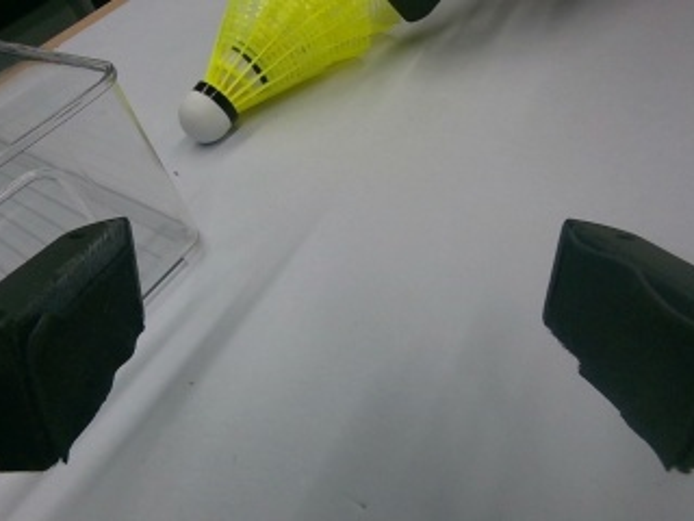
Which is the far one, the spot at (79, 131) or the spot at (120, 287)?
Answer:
the spot at (79, 131)
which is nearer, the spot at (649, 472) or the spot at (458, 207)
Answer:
the spot at (649, 472)
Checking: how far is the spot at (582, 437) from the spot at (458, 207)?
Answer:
9.2 centimeters
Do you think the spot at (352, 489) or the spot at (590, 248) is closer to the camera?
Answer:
the spot at (590, 248)
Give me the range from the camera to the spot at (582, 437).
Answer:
12.6 centimeters
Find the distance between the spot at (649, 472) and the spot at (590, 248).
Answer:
7.0 centimeters
